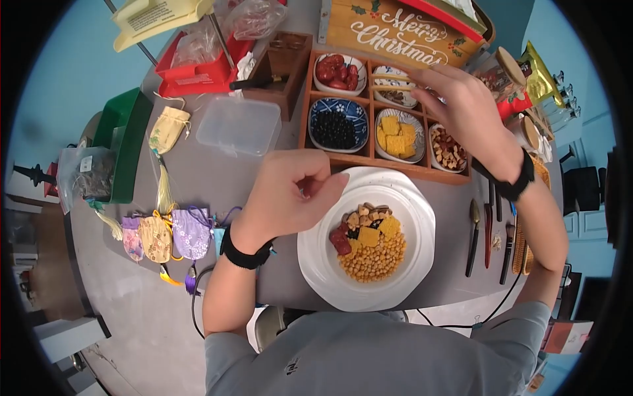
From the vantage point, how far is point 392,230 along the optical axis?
0.305 meters

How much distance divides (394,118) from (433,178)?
12.0 cm

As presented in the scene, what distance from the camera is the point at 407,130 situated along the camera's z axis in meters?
0.309

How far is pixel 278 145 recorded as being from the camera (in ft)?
1.090

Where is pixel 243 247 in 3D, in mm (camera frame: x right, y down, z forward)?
(-76, 55, 206)

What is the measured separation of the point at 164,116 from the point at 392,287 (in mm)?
519

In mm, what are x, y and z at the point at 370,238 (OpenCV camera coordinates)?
(89, 64, 301)

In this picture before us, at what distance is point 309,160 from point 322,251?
14.6 cm

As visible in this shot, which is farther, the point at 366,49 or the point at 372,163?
the point at 366,49

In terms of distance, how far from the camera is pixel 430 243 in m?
0.281

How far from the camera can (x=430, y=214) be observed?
0.937ft

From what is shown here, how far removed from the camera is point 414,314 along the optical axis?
3.407ft

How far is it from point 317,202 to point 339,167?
12.2cm

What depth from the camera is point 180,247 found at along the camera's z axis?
28.6cm

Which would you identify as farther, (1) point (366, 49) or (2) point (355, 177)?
(1) point (366, 49)

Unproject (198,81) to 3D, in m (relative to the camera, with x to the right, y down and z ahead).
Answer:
(-0.230, -0.230, 0.306)

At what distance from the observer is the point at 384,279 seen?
0.284m

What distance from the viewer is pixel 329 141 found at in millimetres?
307

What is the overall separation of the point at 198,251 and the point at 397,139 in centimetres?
38.1

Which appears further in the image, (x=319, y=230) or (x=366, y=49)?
(x=366, y=49)

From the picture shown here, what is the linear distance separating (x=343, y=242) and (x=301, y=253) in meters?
0.060
